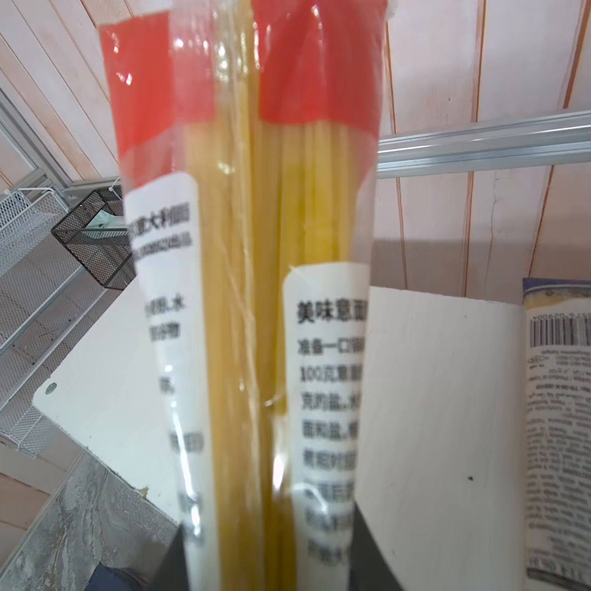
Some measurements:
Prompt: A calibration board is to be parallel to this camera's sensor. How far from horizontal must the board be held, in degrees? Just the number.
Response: 46

